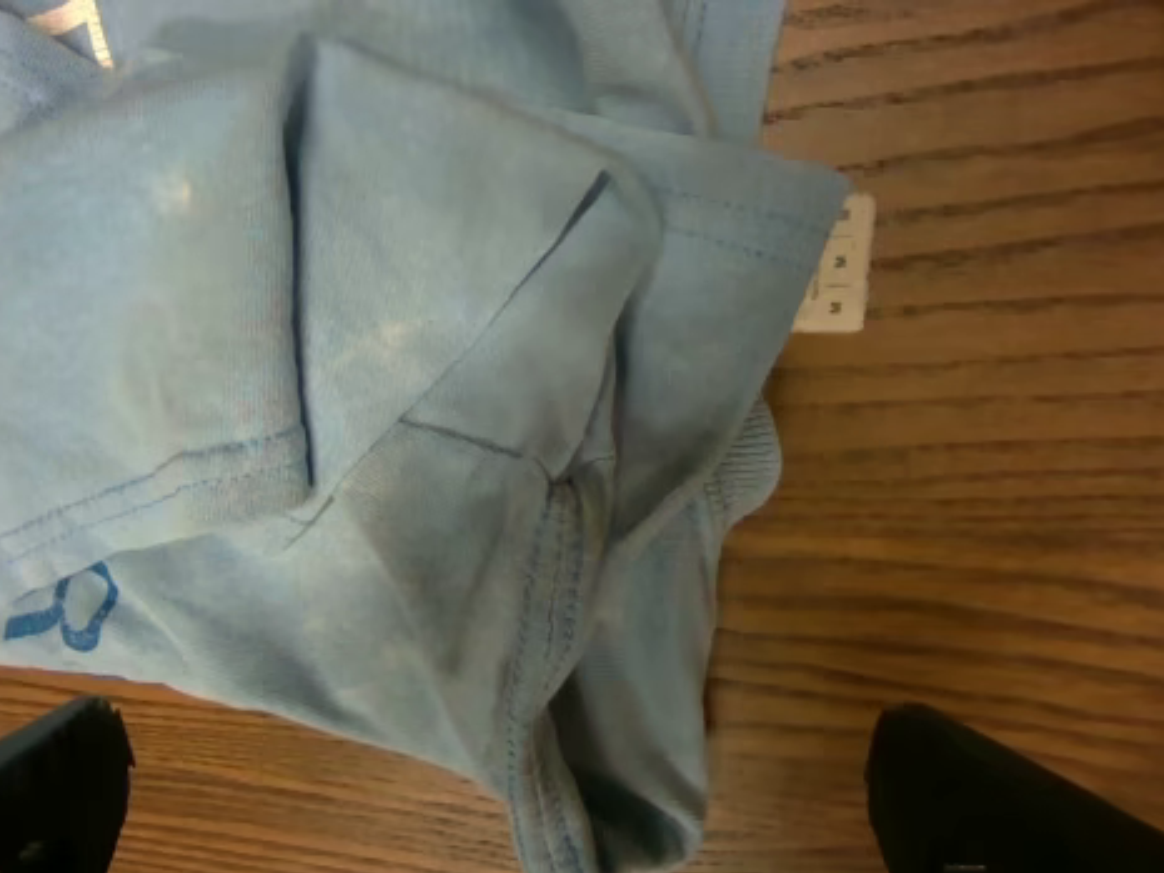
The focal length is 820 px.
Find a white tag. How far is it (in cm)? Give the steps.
Position in the image: (839, 286)
Endpoints: (825, 330), (875, 210)
Apparent span = √((875 - 825)² + (330 - 210)²) = 130 px
Real span ≈ 2.4 cm
Distance = focal length · real span / apparent span = 820 · 2.4 / 130 = 15.1 cm
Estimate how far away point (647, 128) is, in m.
0.142
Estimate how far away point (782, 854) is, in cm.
18.5
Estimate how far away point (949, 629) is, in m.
0.167
